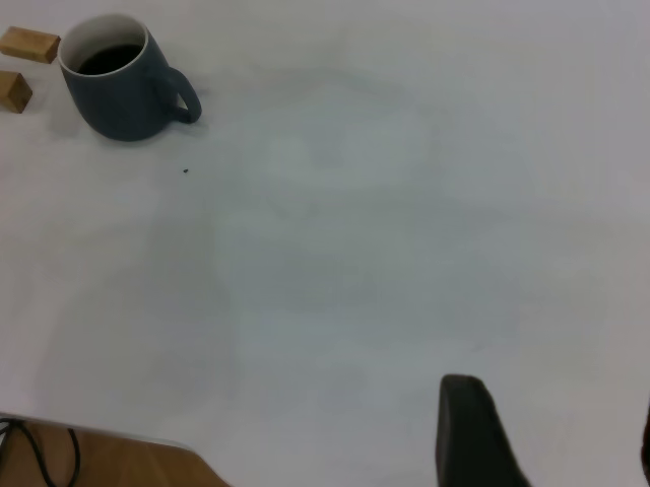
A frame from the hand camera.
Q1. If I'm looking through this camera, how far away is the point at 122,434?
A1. 0.474 m

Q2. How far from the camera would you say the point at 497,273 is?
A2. 0.527 m

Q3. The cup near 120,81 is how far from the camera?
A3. 0.550 m

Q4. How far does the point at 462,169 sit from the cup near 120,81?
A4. 0.321 m

